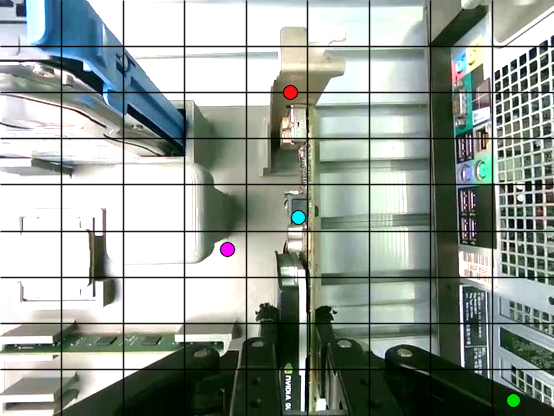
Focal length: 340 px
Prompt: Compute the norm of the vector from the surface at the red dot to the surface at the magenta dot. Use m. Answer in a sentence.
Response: distance from the surface at the red dot to the surface at the magenta dot is roughly 0.131m

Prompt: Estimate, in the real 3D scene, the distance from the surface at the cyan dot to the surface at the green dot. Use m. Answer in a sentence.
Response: The real-world distance between the surface at the cyan dot and the surface at the green dot is approximately 0.100m.

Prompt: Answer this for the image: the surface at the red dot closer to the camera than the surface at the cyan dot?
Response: yes

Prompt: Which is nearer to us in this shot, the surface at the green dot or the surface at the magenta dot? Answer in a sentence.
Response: Of the surface at the green dot and the surface at the magenta dot, the shallower in depth is the surface at the green dot.

